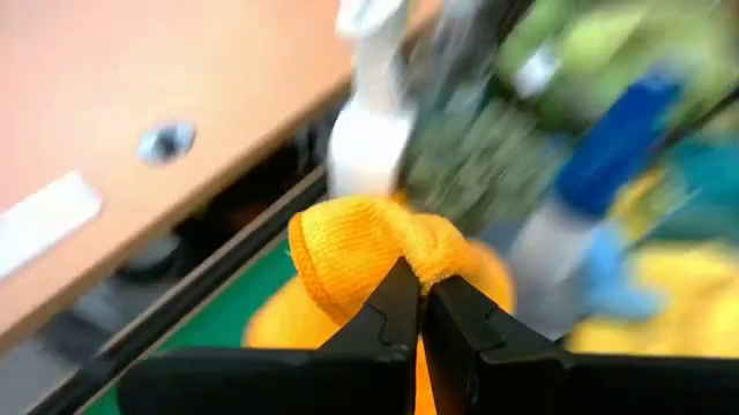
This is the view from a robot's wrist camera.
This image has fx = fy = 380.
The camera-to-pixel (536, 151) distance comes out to 35 centimeters.
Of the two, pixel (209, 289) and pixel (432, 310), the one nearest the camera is pixel (432, 310).
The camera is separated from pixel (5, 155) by 49 centimeters.
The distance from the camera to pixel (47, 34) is 64 centimeters.
